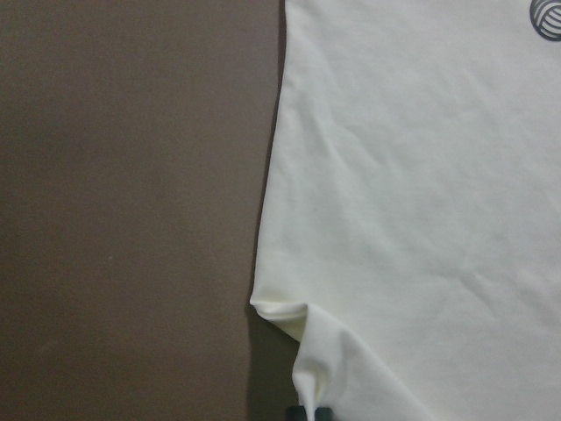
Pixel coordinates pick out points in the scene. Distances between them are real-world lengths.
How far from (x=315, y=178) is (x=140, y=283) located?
0.089 meters

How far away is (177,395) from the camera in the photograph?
0.524 feet

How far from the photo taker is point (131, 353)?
16.0 cm

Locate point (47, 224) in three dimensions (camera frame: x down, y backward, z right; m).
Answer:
(0.005, -0.164, -0.094)

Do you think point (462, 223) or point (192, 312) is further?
point (462, 223)

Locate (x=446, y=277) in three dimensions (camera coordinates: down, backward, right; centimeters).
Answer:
(3.0, -19.1, 7.8)

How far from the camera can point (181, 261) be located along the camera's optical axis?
171mm

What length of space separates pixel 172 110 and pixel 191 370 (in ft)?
0.368

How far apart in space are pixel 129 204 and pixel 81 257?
2.8cm

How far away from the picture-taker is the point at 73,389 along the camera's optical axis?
0.503 feet

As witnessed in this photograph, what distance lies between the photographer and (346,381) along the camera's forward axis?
15.6cm

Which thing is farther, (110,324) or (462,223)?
(462,223)

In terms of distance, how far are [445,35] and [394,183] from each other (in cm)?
9.4

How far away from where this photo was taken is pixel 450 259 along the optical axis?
19.3 centimetres

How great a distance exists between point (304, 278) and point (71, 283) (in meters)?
0.095

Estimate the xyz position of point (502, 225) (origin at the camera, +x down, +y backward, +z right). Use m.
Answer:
(0.006, -0.203, 0.110)

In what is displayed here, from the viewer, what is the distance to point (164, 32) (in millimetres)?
192

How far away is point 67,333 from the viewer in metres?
0.157

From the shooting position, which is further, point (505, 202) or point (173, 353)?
point (505, 202)

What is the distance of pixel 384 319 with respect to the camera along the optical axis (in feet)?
0.593
